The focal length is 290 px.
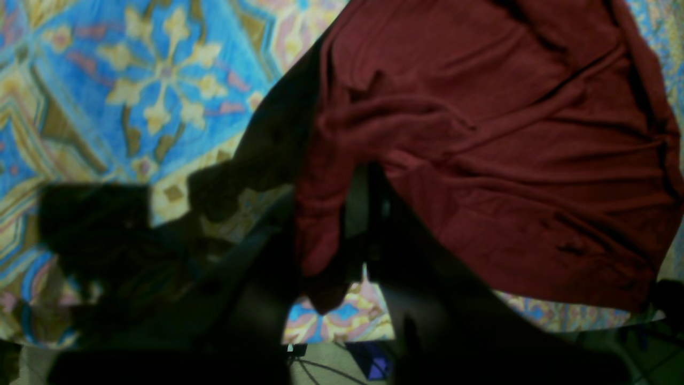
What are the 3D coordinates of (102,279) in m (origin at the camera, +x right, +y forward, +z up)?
(-0.129, 0.151, -0.045)

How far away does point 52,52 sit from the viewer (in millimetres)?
133

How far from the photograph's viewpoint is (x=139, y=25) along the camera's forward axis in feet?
0.479

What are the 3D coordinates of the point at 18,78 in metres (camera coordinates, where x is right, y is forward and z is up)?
(-0.150, 0.129, 0.054)

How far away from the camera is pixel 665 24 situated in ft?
1.241

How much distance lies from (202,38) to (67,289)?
0.488ft

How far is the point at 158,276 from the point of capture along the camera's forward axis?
162 millimetres

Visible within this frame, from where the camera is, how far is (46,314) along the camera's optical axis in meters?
0.143

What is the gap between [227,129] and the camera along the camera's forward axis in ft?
0.554

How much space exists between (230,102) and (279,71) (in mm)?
36

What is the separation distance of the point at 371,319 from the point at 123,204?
0.600 ft

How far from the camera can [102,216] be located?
149 mm

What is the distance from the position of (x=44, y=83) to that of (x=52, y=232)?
71 millimetres

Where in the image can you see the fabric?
(480,134)

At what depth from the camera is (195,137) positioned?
16.2 centimetres
